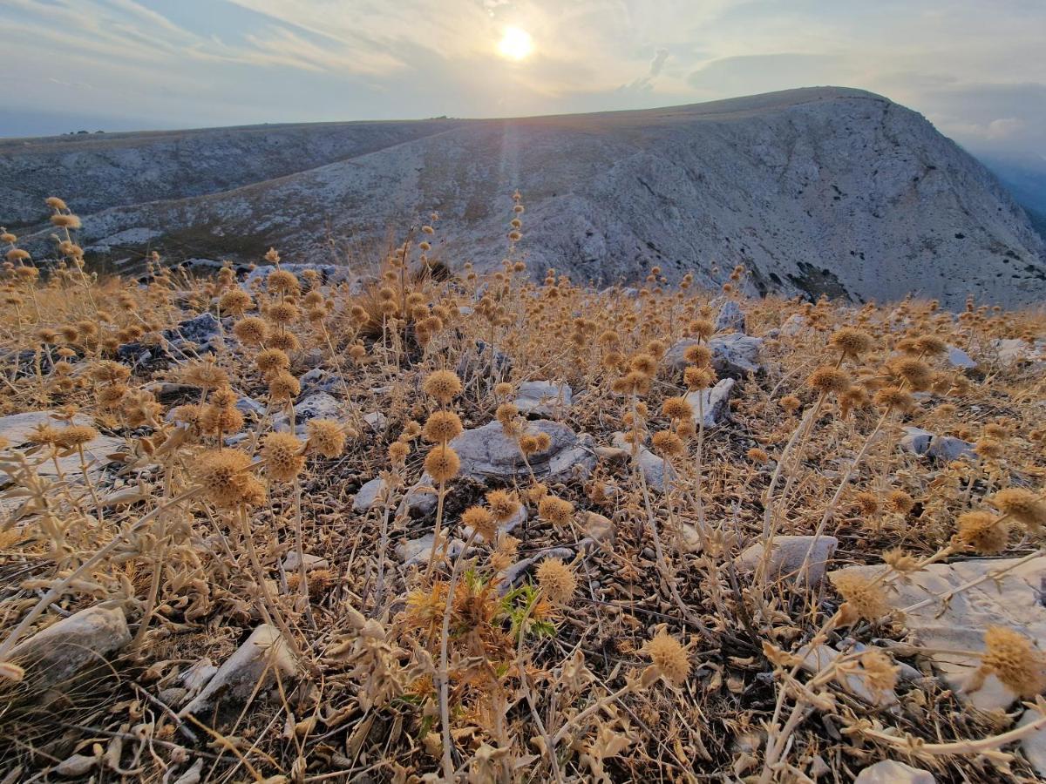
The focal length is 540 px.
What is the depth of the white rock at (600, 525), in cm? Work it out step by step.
Endpoints: (580, 527), (616, 527)
True size ≈ 4.2 cm
Size in the image = 616 - 580 = 36 px
Depth = focal length × true size / size in the image = 540 × 4.2 / 36 = 63.0 cm
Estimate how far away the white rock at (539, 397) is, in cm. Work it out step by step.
Endpoints: (513, 399), (572, 399)
True size ≈ 10.6 cm
Size in the image = 572 - 513 = 59 px
Depth = focal length × true size / size in the image = 540 × 10.6 / 59 = 97.0 cm
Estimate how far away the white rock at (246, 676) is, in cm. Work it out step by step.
Endpoints: (269, 624), (183, 716)
True size ≈ 10.1 cm
Size in the image = √((269 - 183)² + (716 - 624)²) = 126 px
Depth = focal length × true size / size in the image = 540 × 10.1 / 126 = 43.3 cm
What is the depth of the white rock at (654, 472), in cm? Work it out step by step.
Endpoints: (636, 457), (675, 480)
True size ≈ 6.3 cm
Size in the image = √((675 - 636)² + (480 - 457)²) = 45 px
Depth = focal length × true size / size in the image = 540 × 6.3 / 45 = 75.6 cm
